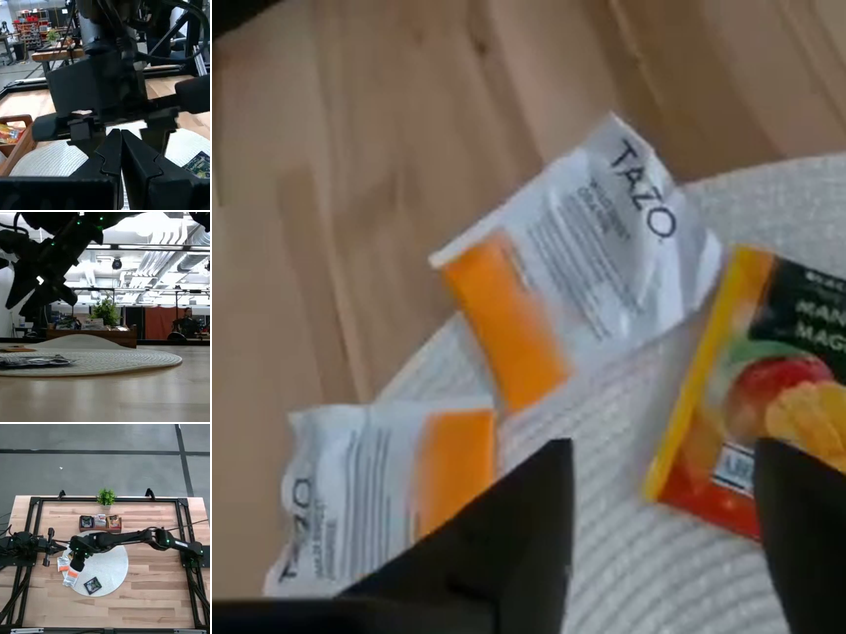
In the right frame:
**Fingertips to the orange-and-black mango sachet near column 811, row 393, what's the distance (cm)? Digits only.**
8.0

